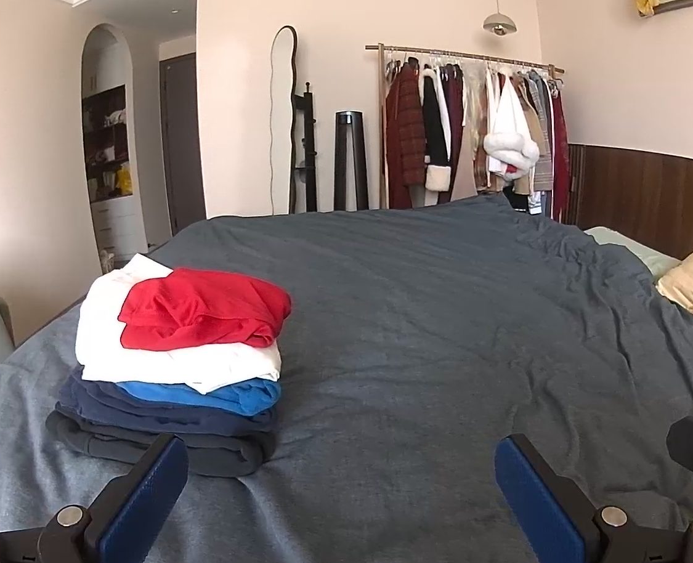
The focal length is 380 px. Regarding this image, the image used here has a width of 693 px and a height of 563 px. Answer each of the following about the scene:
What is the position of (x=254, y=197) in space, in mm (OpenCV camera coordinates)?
(-500, -471, 2032)

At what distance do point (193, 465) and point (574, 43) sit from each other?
2.258 m

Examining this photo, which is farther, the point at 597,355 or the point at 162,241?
the point at 162,241

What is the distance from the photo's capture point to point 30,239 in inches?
61.01

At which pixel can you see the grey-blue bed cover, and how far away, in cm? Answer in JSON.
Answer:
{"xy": [438, 343], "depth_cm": 58.9}

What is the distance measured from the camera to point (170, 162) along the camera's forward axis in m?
3.092

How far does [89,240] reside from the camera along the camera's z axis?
213.2cm

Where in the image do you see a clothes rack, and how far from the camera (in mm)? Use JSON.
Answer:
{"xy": [475, 133], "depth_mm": 1585}

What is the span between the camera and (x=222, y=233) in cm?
138.8

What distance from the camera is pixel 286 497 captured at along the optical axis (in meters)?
0.295

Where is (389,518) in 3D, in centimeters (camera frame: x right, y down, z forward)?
(3.7, 19.6, 27.3)

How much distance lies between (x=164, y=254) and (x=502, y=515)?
3.982 ft

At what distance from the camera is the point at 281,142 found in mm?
1907

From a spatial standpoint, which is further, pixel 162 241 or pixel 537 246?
pixel 162 241

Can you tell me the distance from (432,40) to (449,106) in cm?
54.2

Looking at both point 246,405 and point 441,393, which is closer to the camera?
point 246,405

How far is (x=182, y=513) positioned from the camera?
0.891ft

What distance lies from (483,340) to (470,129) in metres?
1.319

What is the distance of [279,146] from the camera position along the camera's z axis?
1.916m
